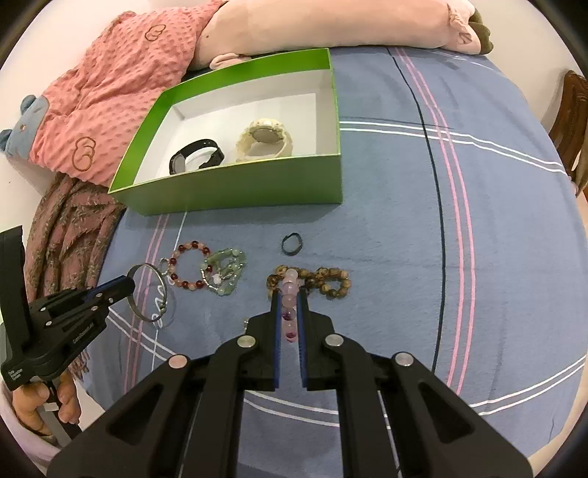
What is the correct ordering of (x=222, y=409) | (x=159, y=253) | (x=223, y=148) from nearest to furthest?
(x=222, y=409) → (x=159, y=253) → (x=223, y=148)

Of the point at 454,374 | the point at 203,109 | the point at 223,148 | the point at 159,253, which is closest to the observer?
the point at 454,374

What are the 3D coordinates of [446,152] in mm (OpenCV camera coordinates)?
(188, -106, 210)

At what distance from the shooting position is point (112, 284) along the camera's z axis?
17.0 cm

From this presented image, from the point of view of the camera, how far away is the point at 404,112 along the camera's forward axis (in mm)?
241

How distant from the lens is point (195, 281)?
0.225 meters

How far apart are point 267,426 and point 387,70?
51.8 cm

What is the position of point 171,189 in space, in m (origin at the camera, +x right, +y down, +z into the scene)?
(-0.123, -0.052, 0.207)

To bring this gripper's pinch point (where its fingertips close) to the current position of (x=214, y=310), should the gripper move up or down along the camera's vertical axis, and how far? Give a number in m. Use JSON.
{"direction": "down", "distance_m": 0.034}

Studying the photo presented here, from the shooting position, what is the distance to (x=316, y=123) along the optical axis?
26.0cm

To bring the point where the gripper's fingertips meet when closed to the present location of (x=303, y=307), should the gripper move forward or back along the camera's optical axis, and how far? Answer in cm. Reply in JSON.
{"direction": "back", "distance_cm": 2.6}

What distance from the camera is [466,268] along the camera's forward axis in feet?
0.547

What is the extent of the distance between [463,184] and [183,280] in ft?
1.089

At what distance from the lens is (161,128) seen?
0.962 ft

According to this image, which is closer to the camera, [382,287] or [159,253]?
[382,287]

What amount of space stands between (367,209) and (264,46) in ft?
1.332

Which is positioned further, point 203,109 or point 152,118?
point 203,109

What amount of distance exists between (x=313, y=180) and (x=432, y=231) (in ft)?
0.408

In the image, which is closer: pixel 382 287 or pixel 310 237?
pixel 382 287

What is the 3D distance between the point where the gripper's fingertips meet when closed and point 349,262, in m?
0.087

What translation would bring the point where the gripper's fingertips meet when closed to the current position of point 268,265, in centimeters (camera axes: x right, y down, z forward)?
(-2.2, -1.2, 8.4)

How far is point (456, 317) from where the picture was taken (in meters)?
0.155

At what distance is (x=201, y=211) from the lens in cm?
25.5

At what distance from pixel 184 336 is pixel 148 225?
16.3cm

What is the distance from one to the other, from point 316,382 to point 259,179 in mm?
162

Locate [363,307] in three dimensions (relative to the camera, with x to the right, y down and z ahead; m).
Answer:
(0.062, 0.058, 0.181)

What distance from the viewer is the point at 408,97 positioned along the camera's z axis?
0.249m
